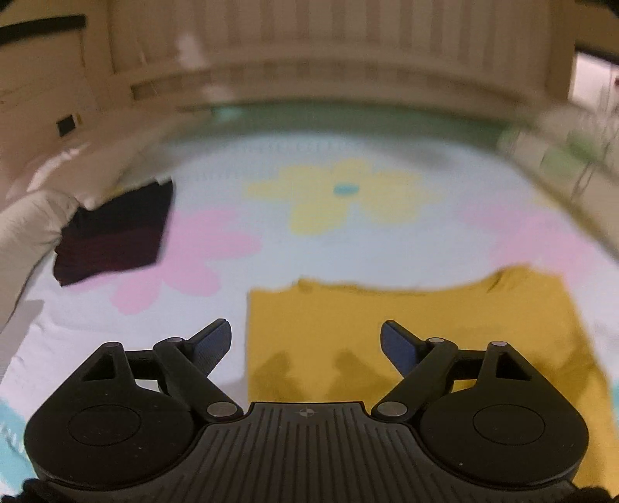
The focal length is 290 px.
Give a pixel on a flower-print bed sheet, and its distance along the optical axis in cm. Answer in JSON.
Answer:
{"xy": [348, 240], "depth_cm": 36.8}

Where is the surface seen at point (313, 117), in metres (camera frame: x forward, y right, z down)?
(0.796, 0.019, -0.432)

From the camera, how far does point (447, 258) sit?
1.103ft

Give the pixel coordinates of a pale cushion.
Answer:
(23,228)

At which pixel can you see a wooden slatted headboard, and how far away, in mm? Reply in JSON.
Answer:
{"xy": [329, 58], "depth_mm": 758}

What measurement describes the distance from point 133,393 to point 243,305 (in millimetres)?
226

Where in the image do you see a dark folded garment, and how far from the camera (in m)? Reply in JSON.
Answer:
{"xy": [116, 232], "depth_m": 0.369}

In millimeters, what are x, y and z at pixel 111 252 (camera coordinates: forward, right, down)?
(336, -271, -11)

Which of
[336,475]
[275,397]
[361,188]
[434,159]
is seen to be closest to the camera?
[336,475]

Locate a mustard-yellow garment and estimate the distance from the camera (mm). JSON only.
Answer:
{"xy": [445, 314], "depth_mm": 262}

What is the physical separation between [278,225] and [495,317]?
29.6 centimetres

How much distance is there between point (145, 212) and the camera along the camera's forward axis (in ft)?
1.346

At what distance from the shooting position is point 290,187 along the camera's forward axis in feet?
1.568

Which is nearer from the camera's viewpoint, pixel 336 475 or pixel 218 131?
pixel 336 475

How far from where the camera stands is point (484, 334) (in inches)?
9.44

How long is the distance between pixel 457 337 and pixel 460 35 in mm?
1045

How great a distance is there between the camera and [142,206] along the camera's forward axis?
1.392 feet

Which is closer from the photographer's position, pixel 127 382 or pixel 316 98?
pixel 127 382

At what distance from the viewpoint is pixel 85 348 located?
0.231 meters

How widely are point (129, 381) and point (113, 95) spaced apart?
1.133m

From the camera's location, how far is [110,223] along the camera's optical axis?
1.267 feet

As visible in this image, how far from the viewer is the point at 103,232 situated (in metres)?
0.368
